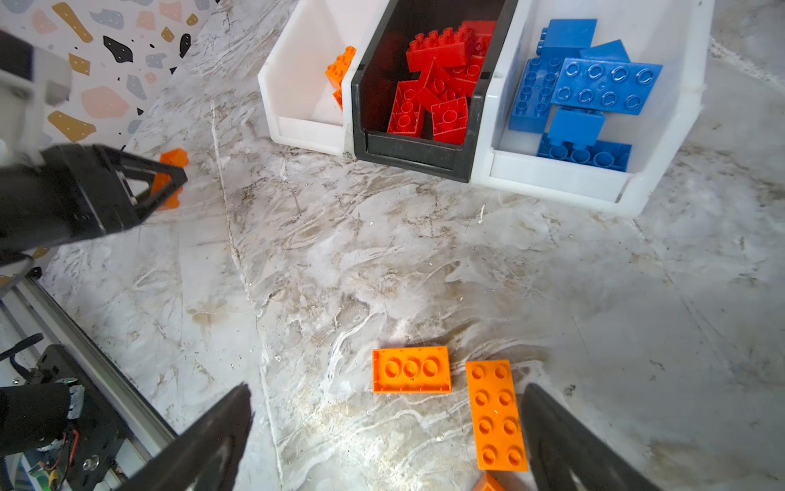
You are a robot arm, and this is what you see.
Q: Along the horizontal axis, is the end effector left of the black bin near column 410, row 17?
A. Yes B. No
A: A
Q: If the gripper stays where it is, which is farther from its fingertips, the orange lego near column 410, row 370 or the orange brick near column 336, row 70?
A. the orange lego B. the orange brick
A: B
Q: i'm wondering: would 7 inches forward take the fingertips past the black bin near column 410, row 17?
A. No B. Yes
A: A
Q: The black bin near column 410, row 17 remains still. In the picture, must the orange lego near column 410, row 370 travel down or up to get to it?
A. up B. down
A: A
